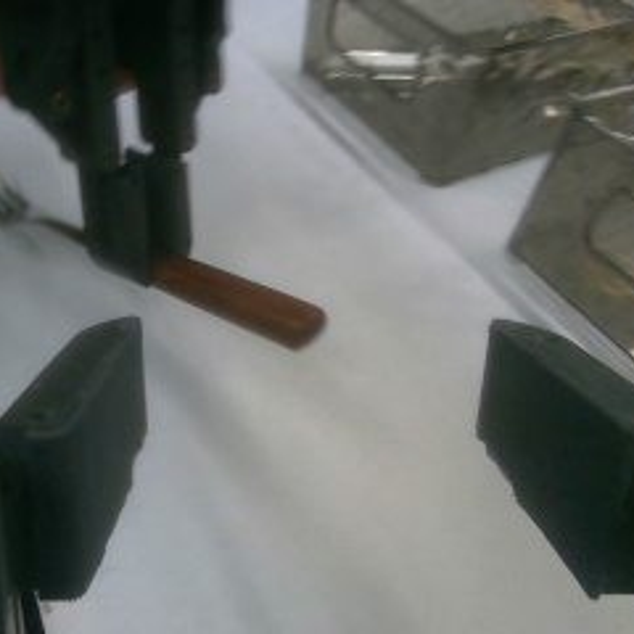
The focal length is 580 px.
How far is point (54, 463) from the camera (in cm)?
6.6
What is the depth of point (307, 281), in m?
0.263
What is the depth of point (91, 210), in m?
0.188
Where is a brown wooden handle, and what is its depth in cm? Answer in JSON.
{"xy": [254, 307], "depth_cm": 17.3}
